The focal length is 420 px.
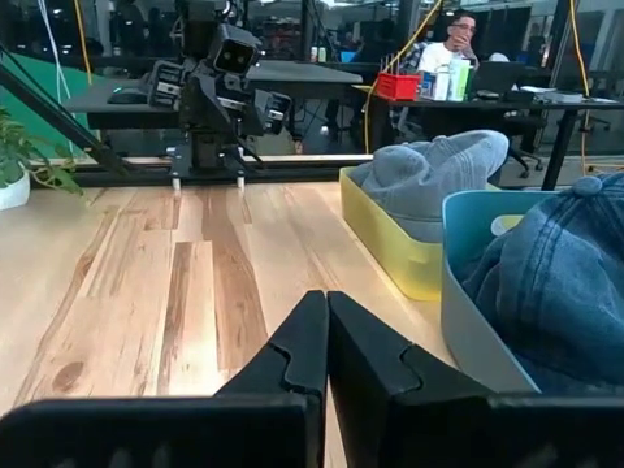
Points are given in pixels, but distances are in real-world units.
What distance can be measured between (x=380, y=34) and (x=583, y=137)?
253.1 cm

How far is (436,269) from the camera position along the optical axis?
0.408 metres

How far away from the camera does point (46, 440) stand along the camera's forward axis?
34 mm

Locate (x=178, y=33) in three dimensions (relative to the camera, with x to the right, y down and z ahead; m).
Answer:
(-0.178, -0.268, 0.552)

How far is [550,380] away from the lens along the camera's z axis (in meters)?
0.248

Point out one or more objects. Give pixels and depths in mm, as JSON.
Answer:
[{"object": "denim hat", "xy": [596, 272], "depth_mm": 255}]

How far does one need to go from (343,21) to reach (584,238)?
150.89 inches

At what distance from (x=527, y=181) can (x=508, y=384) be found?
396.8 cm

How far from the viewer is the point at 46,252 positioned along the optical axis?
0.468 m

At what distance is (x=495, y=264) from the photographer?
30.2 centimetres

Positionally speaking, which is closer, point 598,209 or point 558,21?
point 598,209

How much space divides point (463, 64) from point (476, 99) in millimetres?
240

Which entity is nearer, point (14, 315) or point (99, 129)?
point (14, 315)

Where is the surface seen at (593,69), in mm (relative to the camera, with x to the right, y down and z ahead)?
(2764, -1620, 4249)

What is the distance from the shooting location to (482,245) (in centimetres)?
38.3

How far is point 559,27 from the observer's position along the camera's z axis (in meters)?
3.715

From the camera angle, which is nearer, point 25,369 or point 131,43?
point 25,369

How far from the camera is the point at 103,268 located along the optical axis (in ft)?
1.469
